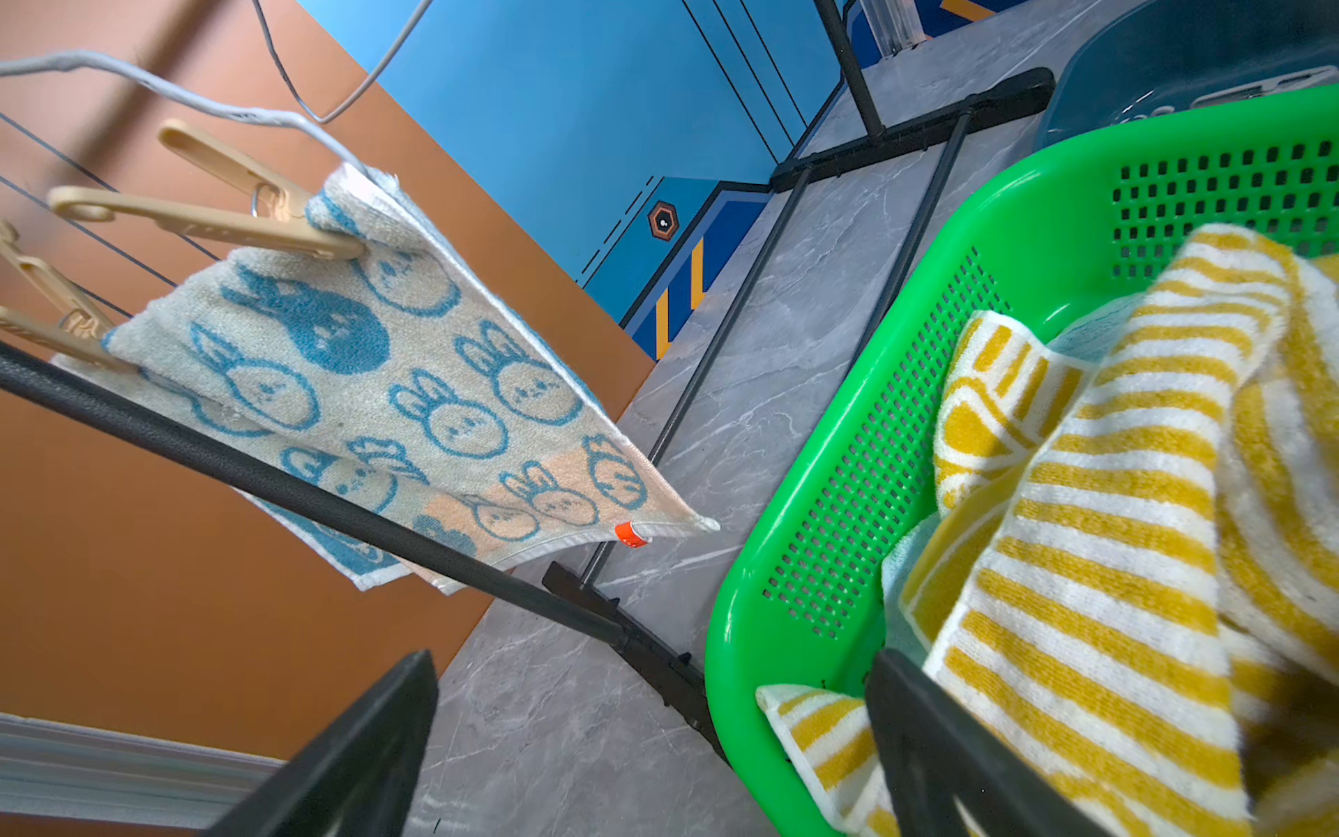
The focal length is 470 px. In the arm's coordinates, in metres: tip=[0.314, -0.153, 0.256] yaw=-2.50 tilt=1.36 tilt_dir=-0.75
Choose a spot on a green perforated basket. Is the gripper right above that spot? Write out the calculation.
Green perforated basket: at (797, 522)
Going straight down, the gripper lands: below the picture
Offset right in the picture ≈ -0.016 m
Offset up in the picture ≈ 0.123 m
Picture right, in the arm's axes = (cos(yaw), sin(yaw)) = (cos(-2.50), sin(-2.50)) = (-0.801, -0.598)
Picture up, in the arm's axes = (-sin(yaw), cos(yaw)) = (0.598, -0.801)
Move = offset right · picture right + offset up · picture up = -0.016 · (-0.801, -0.598) + 0.123 · (0.598, -0.801) = (0.086, -0.089) m
Target = tip + move = (0.314, -0.153) + (0.086, -0.089) = (0.400, -0.242) m
Distance to move = √(0.086² + (-0.089)²) = 0.124 m
Lined up (within 0.02 m)? 0.124 ≥ 0.02, so no
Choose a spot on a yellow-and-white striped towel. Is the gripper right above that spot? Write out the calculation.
Yellow-and-white striped towel: at (1116, 522)
Going straight down, the gripper lands: below the picture
Offset right in the picture ≈ 0.099 m
Offset up in the picture ≈ 0.051 m
Picture right, in the arm's axes = (cos(yaw), sin(yaw)) = (cos(-2.50), sin(-2.50)) = (-0.801, -0.598)
Picture up, in the arm's axes = (-sin(yaw), cos(yaw)) = (0.598, -0.801)
Move = offset right · picture right + offset up · picture up = 0.099 · (-0.801, -0.598) + 0.051 · (0.598, -0.801) = (-0.049, -0.100) m
Target = tip + move = (0.314, -0.153) + (-0.049, -0.100) = (0.265, -0.253) m
Distance to move = √((-0.049)² + (-0.100)²) = 0.111 m
Lined up (within 0.02 m)? 0.111 ≥ 0.02, so no
